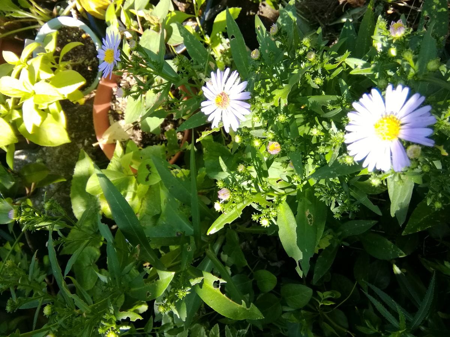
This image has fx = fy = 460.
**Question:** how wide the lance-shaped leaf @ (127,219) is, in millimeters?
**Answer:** Roughly 20 millimeters

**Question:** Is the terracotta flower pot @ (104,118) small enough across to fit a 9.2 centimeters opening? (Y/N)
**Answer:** N

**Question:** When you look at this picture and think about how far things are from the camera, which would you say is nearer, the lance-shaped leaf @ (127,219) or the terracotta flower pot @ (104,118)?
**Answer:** The lance-shaped leaf

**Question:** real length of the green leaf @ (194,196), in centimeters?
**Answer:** Roughly 11.2 centimeters

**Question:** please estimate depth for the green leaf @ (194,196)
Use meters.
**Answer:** Roughly 0.448 meters

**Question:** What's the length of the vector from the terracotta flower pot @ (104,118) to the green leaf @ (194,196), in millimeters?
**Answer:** Roughly 207 millimeters

